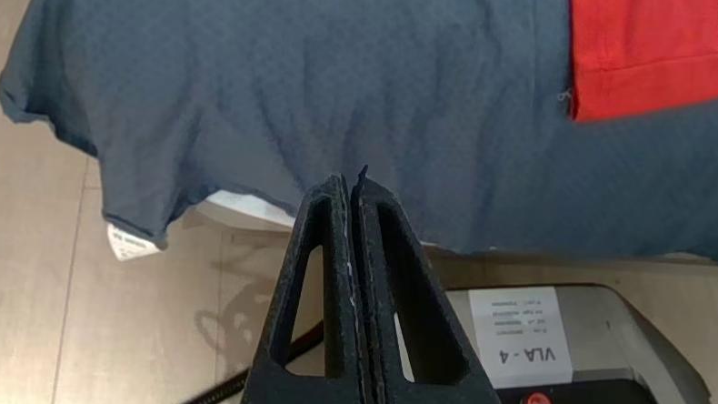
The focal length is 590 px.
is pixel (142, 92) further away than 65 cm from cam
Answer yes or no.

no

